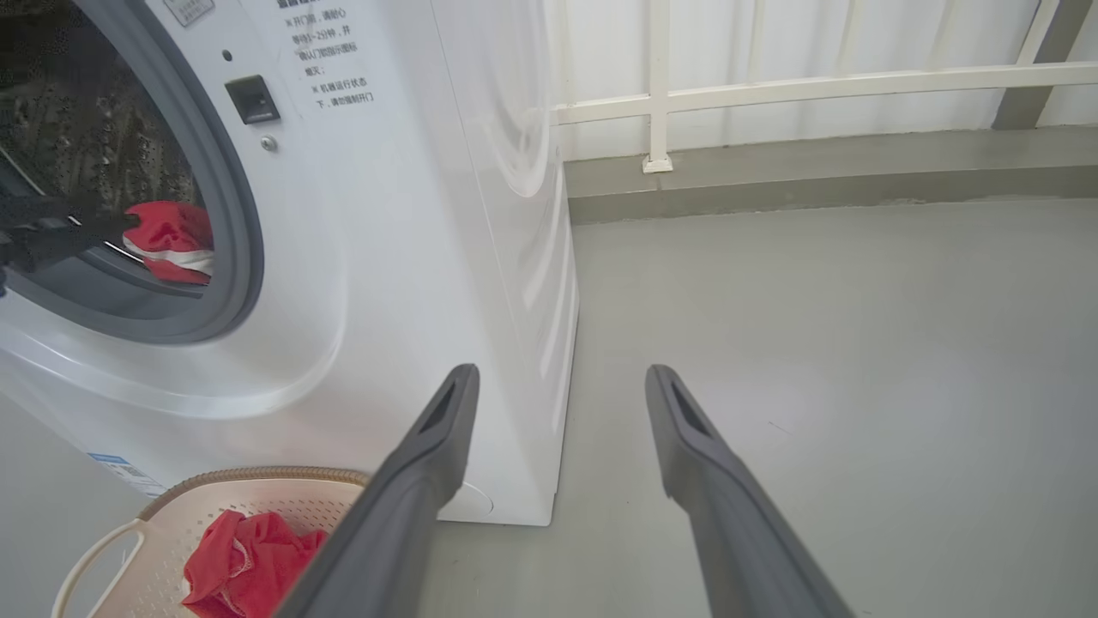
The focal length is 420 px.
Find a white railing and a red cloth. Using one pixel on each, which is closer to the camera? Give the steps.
White railing: pixel (607, 110), depth ≈ 106.5 cm
Red cloth: pixel (169, 239), depth ≈ 40.0 cm
Compare the depths: 40.0 < 106.5
Answer: red cloth
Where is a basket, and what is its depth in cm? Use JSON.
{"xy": [310, 494], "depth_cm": 46.9}
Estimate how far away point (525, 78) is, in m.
0.40
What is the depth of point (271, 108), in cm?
22.3
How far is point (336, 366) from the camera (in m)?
0.33
